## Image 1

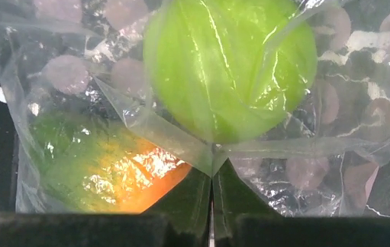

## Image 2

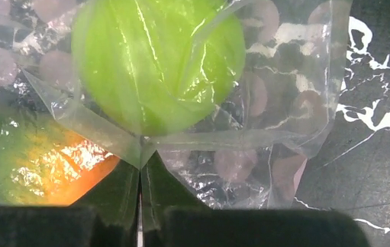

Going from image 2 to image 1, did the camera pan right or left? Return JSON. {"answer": "left"}
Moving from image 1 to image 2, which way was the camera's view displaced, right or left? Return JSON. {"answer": "right"}
